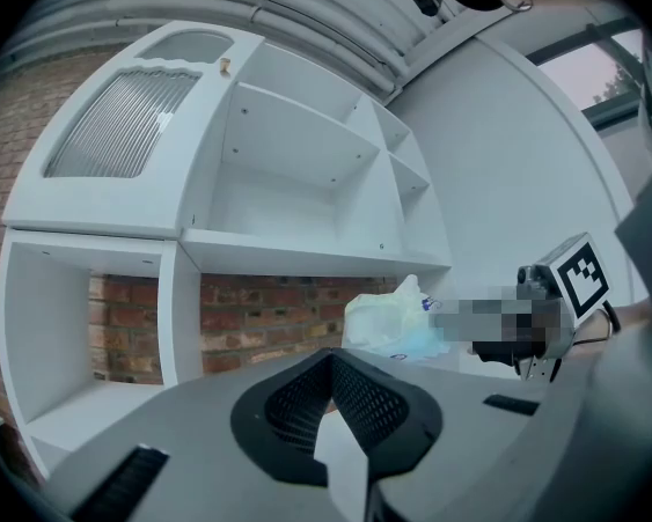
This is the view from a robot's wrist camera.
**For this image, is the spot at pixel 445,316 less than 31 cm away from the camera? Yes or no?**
Yes

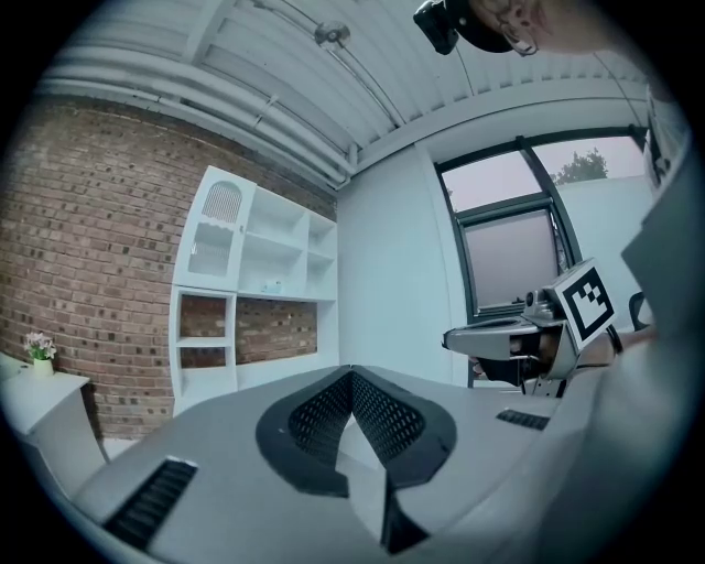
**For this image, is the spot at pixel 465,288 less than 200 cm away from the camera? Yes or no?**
Yes

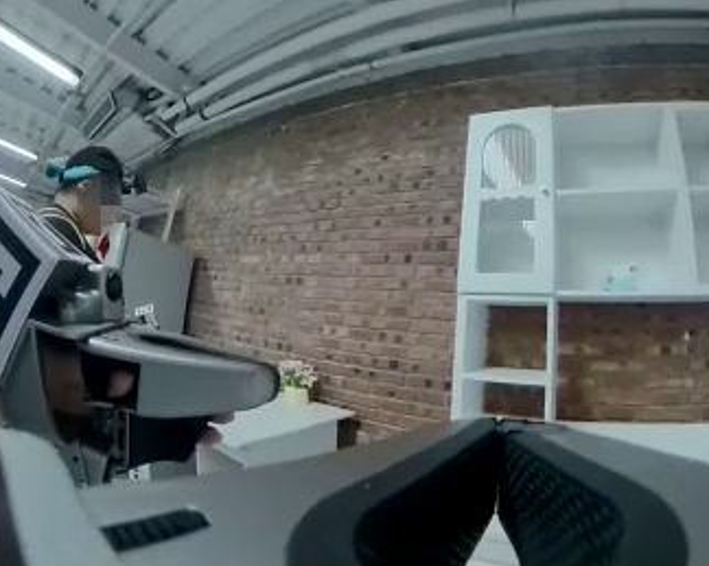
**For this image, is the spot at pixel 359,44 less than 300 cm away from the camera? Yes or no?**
Yes

